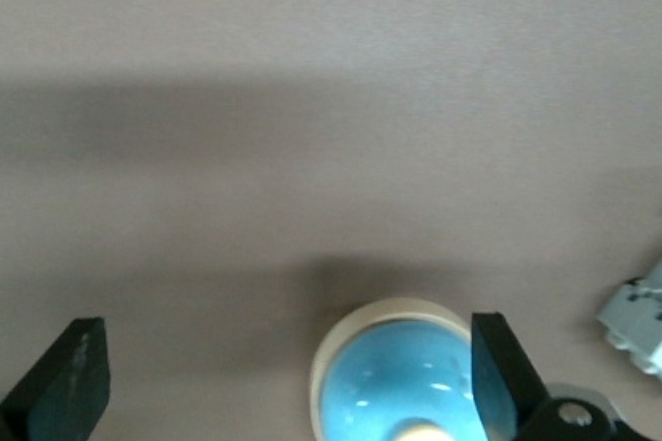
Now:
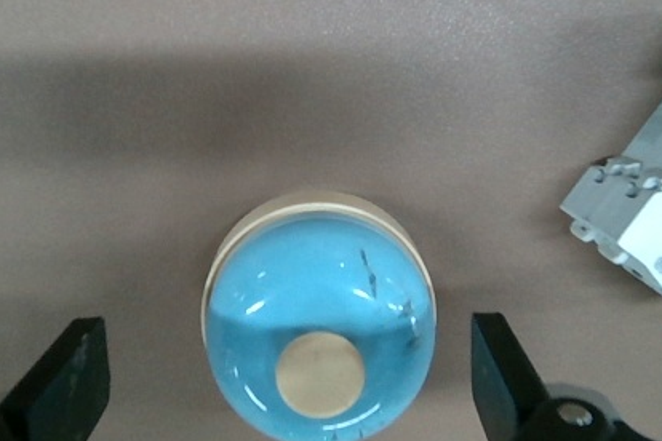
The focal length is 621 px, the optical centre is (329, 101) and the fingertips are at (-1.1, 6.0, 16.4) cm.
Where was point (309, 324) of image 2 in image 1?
[412, 416]
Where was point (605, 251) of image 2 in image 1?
[638, 363]
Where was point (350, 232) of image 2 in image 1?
[435, 338]
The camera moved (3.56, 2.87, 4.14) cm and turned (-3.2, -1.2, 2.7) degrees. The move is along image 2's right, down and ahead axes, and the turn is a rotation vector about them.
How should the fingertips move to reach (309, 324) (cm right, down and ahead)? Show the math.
Match in image 1: (412, 416)
Lens distortion: small
Corrected for the turn = (412, 416) rotated by (3.2, 1.2, -2.7) degrees = (437, 370)
Shift in x = 437 − 309 = 128 px
Pixels from centre = 437 − 329 = 108 px
Depth = (focal length × move right − pixels from centre × move ahead) ÷ shift = (621 × 3.56 − 108 × 4.14) ÷ 128 = (2210.76 − 447.12) ÷ 128 = 1763.64 ÷ 128 = 13.8 cm
Right of the camera = (x − centre x) × depth ÷ focal length = (309 − 329) × 13.8 ÷ 621 = -0.4 cm
Down from the camera = (y − centre y) × depth ÷ focal length = (324 − 101) × 13.8 ÷ 621 = 5.0 cm
From the fingertips = (right, down, depth) − fingertips = (-0.4, 5.0, 13.8) − (-1.1, 6.0, 16.4) = (0.7, -1.0, -2.6) cm
Between the fingers? maybe
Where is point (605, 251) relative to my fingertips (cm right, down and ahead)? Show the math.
Match in image 1: (638, 363)
Lens distortion: small
Corrected for the turn = (638, 363) rotated by (3.2, 1.2, -2.7) degrees = (659, 311)
Shift in y = 311 − 251 = 60 px
Pixels from centre = 311 − 101 = 210 px
Depth = (focal length × move down − pixels from centre × move ahead) ÷ shift = (621 × 2.87 − 210 × 4.14) ÷ 60 = (1782.27 − 869.4) ÷ 60 = 912.87 ÷ 60 = 15.2 cm
Right of the camera = (x − centre x) × depth ÷ focal length = (605 − 329) × 15.2 ÷ 621 = 6.8 cm
Down from the camera = (y − centre y) × depth ÷ focal length = (251 − 101) × 15.2 ÷ 621 = 3.7 cm
From the fingertips = (right, down, depth) − fingertips = (6.8, 3.7, 15.2) − (-1.1, 6.0, 16.4) = (7.9, -2.3, -1.2) cm
Between the fingers? no
